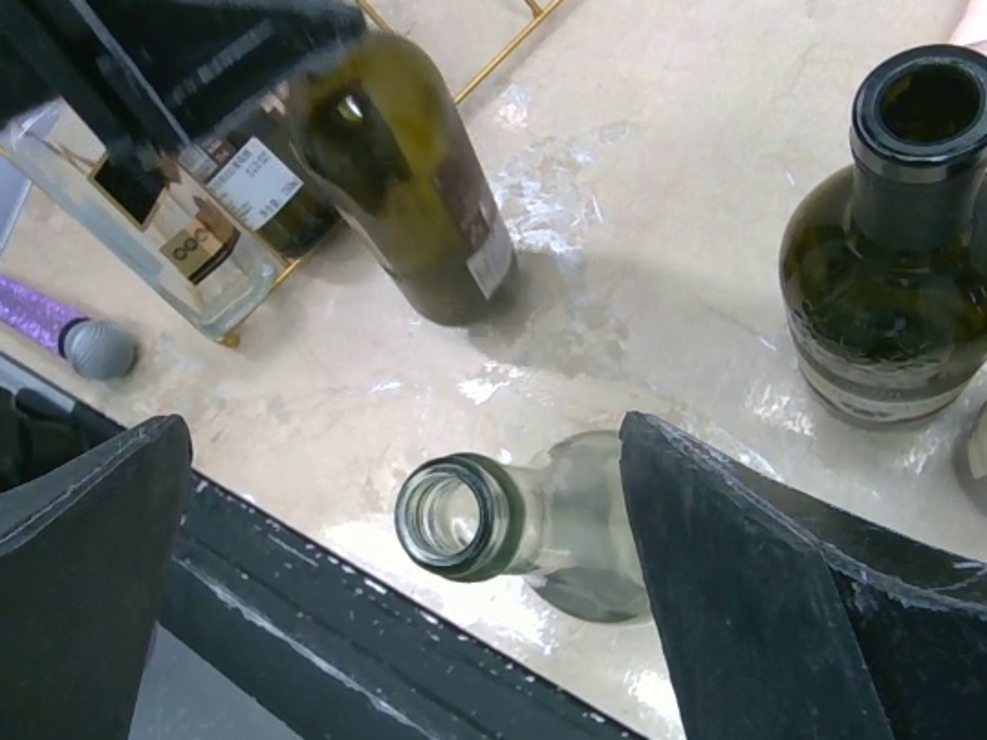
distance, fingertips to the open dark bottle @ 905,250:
0.16 m
